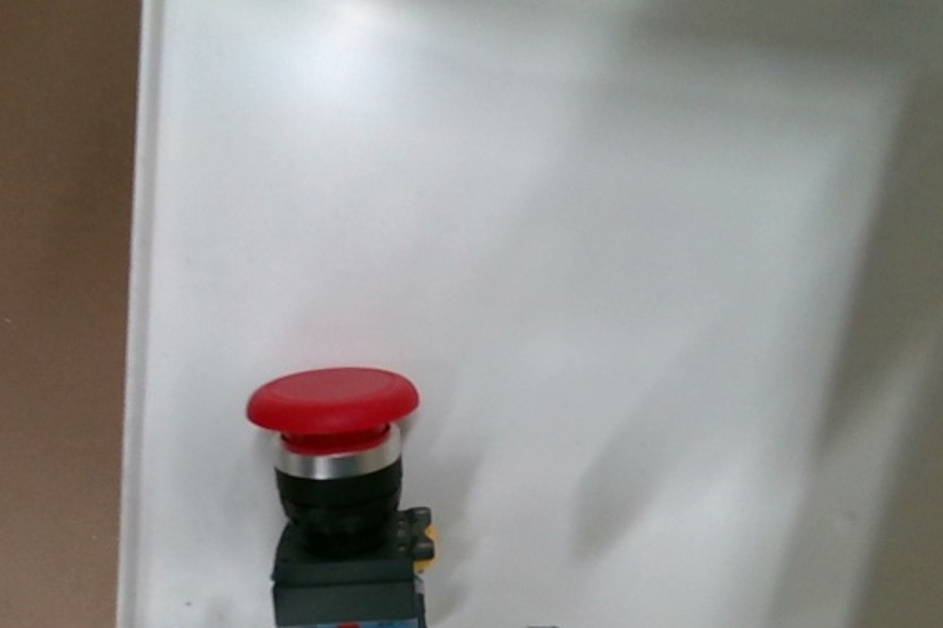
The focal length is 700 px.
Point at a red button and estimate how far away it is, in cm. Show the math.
Position in the image: (326, 409)
Edges: (249, 415), (417, 405)
Span in pixels = √((417 - 249)² + (415 - 405)²) = 168 px
Actual span ≈ 4.6 cm
Distance from the camera = focal length × actual span / span in pixels = 700 × 4.6 / 168 = 19.2 cm
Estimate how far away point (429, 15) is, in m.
0.19
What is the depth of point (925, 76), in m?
0.20
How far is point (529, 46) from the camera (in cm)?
19.6
